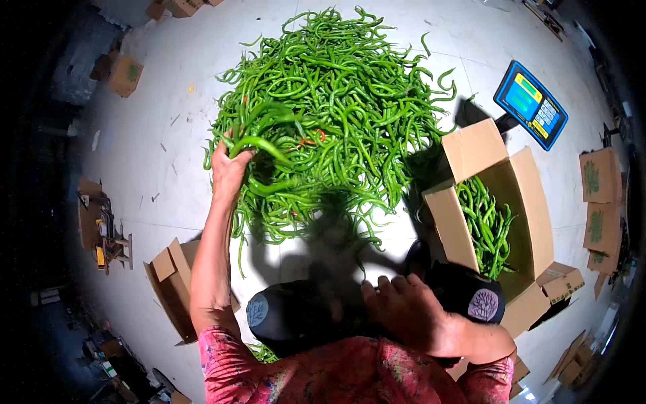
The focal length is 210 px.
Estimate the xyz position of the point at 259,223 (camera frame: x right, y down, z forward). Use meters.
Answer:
(-0.247, 0.067, 0.700)

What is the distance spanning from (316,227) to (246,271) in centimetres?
35.8

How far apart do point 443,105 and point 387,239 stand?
0.584 meters

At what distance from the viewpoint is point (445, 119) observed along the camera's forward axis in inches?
26.33

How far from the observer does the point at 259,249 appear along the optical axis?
2.510 feet

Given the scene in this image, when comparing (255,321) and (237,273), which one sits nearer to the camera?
(255,321)

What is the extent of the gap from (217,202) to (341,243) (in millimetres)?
458

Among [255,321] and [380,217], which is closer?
[255,321]

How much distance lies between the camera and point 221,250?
0.326 m

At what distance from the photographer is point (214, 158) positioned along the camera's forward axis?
0.328m

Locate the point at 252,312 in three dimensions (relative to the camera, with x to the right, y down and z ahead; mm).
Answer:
(-135, 189, 309)

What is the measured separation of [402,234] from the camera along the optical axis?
27.90 inches

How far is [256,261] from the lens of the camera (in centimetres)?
76.7

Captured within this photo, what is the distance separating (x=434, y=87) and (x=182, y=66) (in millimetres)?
1392

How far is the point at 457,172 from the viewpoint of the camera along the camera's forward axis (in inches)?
13.95

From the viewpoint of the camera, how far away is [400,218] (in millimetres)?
709

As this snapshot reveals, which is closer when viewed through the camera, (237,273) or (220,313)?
(220,313)

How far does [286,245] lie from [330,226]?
0.194 meters

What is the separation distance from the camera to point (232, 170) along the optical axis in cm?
32.6

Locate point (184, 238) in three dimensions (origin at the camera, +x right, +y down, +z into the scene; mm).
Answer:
(-742, 174, 860)

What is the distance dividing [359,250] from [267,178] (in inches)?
15.30
